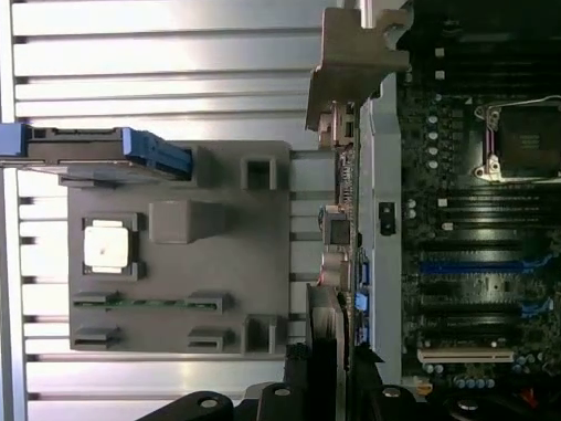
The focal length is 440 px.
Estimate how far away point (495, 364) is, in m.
0.406
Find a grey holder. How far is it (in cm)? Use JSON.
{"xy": [194, 221], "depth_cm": 29.4}
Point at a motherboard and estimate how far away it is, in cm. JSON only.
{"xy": [508, 275], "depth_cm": 40.5}
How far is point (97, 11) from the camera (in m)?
0.428
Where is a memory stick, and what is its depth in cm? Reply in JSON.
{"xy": [146, 301], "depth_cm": 41.9}
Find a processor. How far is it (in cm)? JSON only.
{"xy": [109, 245], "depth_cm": 41.1}
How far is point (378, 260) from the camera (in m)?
0.258
